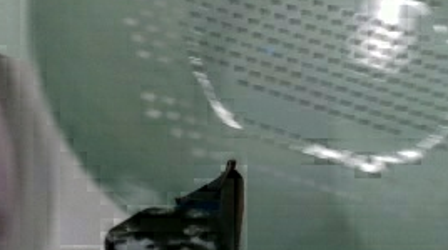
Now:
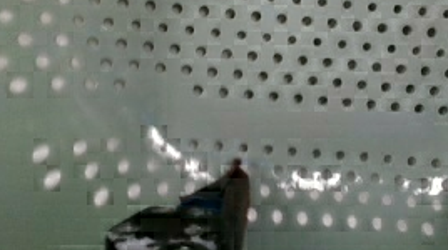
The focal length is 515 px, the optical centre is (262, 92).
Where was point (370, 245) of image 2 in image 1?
out of view
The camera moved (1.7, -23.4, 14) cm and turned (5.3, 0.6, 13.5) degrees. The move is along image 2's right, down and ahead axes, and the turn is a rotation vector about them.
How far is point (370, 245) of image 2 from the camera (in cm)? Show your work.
Match in image 1: out of view, so can't triangulate
Depth by eye ~ 19.2 cm
